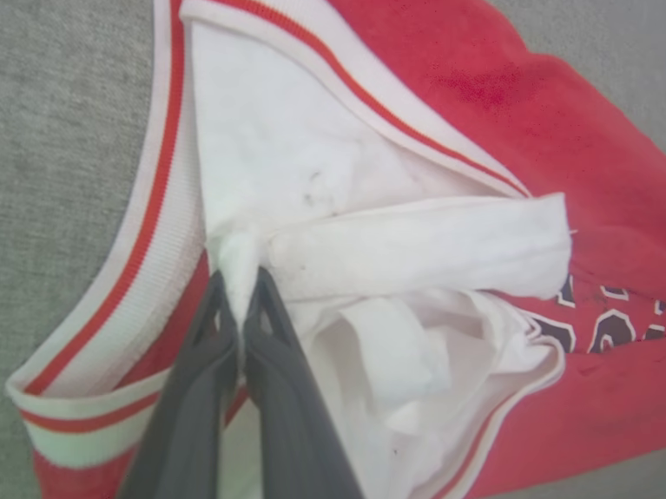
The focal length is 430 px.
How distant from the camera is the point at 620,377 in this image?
221 millimetres

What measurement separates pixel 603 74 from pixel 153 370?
0.264m

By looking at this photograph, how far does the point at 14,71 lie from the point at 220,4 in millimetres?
55

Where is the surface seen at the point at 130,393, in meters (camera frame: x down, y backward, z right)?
(0.035, -0.097, -0.049)

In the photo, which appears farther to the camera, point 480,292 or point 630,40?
point 630,40

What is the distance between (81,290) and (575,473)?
233 mm

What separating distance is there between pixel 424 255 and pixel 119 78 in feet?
0.311

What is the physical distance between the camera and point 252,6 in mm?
115

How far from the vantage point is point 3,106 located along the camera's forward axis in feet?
0.281

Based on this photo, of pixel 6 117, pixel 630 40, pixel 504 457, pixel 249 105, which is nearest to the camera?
pixel 6 117

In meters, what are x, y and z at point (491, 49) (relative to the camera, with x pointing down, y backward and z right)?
(-0.074, -0.166, 0.058)

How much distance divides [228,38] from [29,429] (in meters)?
0.112

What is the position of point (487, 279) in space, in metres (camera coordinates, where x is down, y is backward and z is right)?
(0.009, -0.137, 0.046)

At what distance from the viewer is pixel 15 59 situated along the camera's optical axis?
88 mm

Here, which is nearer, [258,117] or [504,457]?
[258,117]

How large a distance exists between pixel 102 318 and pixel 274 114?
0.072 m

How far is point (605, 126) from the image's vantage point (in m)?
0.198

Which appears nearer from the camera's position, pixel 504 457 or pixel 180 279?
pixel 180 279

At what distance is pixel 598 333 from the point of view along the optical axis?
0.215 metres

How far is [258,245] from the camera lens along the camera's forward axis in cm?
10.6

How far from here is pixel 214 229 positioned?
0.109 metres

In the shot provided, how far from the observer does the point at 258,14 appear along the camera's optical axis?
116mm

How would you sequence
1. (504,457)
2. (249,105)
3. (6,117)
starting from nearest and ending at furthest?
(6,117), (249,105), (504,457)
